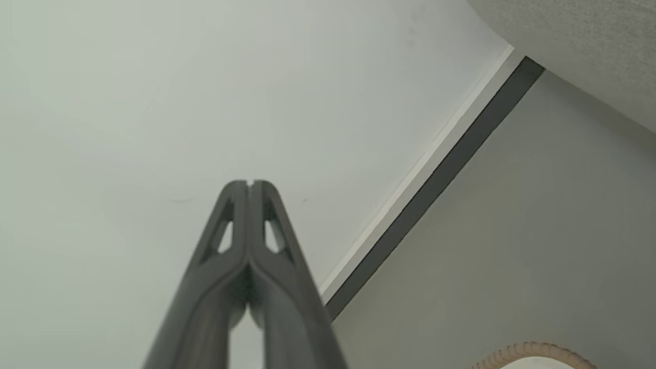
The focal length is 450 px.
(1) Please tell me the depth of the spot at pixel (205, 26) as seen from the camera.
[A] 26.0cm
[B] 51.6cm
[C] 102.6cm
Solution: [B] 51.6cm
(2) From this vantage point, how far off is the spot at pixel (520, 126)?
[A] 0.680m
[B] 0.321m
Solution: [A] 0.680m
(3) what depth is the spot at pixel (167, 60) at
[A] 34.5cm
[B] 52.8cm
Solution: [B] 52.8cm
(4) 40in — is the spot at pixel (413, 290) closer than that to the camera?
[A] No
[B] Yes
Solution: [B] Yes
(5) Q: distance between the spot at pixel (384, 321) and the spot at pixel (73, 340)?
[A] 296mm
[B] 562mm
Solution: [B] 562mm
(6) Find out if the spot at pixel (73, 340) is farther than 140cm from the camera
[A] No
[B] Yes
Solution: [A] No
